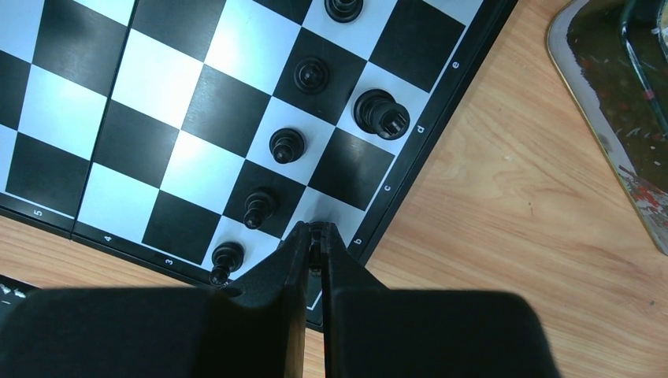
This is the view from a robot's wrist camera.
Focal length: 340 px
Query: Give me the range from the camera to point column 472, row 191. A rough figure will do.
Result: 19cm.
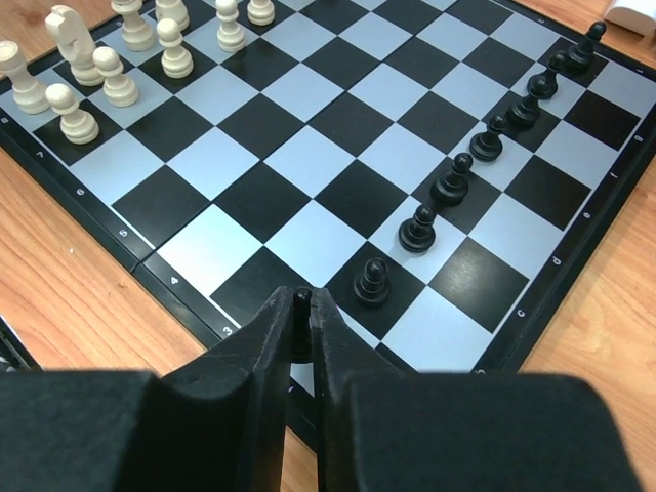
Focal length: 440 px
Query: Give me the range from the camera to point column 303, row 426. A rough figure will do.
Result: 16cm.
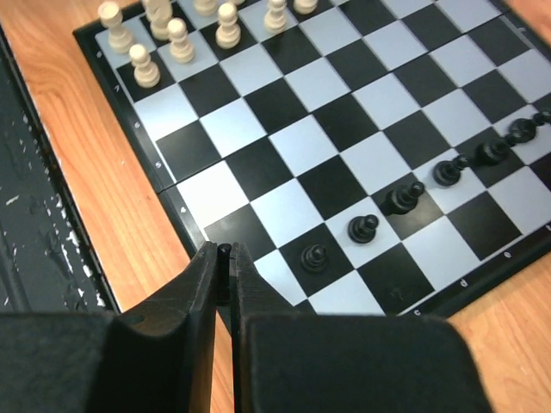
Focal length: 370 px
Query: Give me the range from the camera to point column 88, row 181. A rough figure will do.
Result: 23cm.
